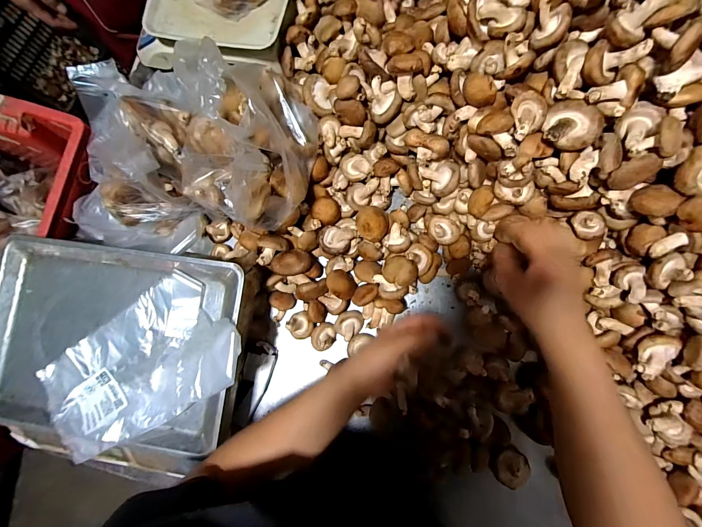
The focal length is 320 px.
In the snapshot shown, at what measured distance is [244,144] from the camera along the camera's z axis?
1.217ft

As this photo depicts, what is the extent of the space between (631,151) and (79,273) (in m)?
0.69

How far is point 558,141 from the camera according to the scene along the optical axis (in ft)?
1.16

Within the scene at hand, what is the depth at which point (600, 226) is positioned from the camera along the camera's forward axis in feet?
1.27

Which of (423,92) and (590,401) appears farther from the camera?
(423,92)

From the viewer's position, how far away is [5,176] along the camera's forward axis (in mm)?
630

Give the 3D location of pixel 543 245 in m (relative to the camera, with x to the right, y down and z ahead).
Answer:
(0.192, -0.018, 0.324)

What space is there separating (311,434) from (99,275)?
1.204 ft

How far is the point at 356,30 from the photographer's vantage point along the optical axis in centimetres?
47.5

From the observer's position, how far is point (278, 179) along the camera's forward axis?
1.495ft

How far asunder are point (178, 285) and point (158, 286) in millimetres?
35

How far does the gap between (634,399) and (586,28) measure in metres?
0.46

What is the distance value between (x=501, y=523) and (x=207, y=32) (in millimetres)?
852

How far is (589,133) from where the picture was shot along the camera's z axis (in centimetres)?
34.5

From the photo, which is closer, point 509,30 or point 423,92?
point 509,30

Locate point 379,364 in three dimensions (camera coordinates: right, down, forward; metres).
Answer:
(0.031, 0.110, 0.351)

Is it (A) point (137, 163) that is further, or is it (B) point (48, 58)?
(B) point (48, 58)

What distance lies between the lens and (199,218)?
1.667 feet

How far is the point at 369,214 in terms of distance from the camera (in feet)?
1.55

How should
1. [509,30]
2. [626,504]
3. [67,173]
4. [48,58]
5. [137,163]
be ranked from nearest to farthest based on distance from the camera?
[626,504] → [509,30] → [137,163] → [67,173] → [48,58]

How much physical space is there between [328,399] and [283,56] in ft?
1.69

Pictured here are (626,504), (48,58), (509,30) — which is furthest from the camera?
(48,58)

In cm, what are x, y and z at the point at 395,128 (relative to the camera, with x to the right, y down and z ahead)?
(6.5, -19.8, 47.3)
